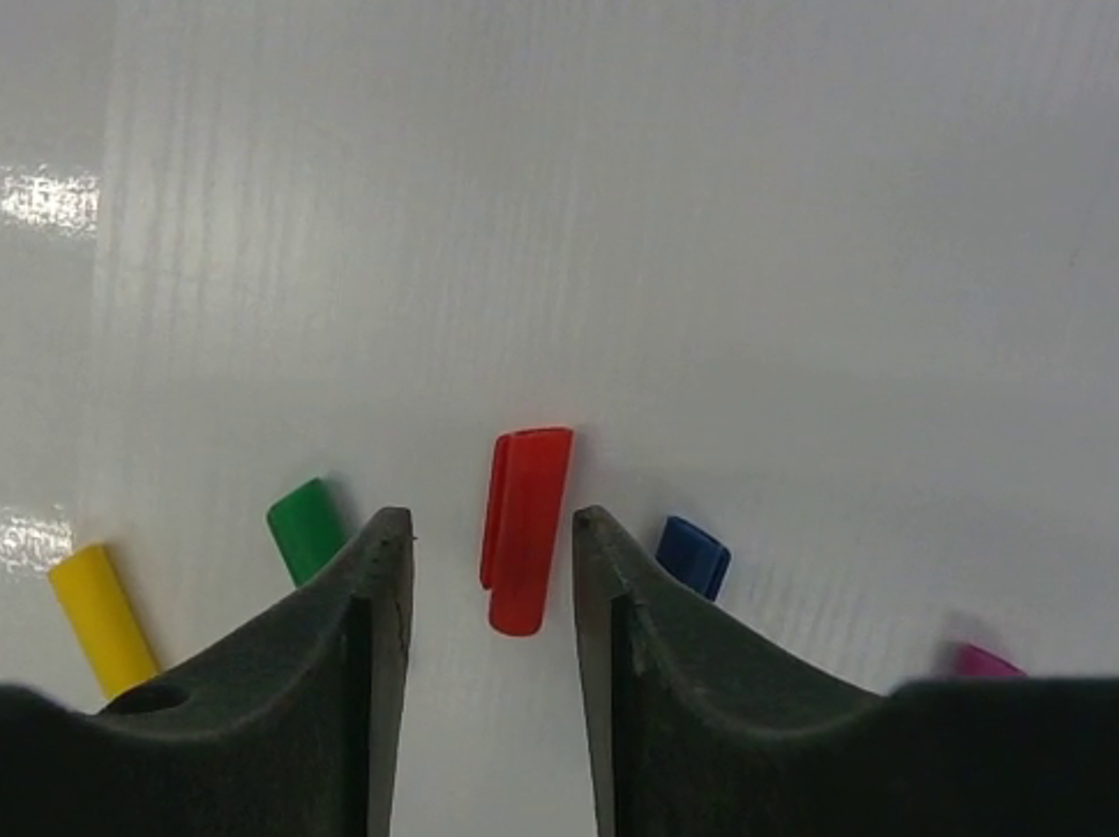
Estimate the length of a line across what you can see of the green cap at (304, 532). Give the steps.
True size ≈ 1.3 cm
Edges: (277, 545), (340, 517)
Size in pixels = √((340 - 277)² + (545 - 517)²) = 69 px
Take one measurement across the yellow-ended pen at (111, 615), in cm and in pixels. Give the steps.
True size ≈ 1.2 cm
Edges: (77, 633), (131, 606)
Size in pixels = √((131 - 77)² + (633 - 606)²) = 60 px
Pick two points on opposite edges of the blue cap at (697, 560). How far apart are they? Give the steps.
True size ≈ 1.4 cm
Edges: (663, 538), (723, 576)
Size in pixels = √((723 - 663)² + (576 - 538)²) = 71 px
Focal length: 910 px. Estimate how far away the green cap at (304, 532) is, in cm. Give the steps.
Depth = focal length · true size / size in pixels = 910 · 1.3 / 69 = 17.1 cm
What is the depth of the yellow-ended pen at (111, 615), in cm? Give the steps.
Depth = focal length · true size / size in pixels = 910 · 1.2 / 60 = 18.2 cm
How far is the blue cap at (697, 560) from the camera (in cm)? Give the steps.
Depth = focal length · true size / size in pixels = 910 · 1.4 / 71 = 17.9 cm
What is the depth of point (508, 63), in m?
0.164
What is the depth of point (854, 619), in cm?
17.9
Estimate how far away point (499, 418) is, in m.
0.178
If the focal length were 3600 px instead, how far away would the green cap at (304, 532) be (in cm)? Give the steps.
Depth = focal length · true size / size in pixels = 3600 · 1.3 / 69 = 67.8 cm
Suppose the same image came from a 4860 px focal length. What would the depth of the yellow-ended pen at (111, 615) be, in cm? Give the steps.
Depth = focal length · true size / size in pixels = 4860 · 1.2 / 60 = 97.2 cm
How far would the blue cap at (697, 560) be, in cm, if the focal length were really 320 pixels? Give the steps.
Depth = focal length · true size / size in pixels = 320 · 1.4 / 71 = 6.3 cm
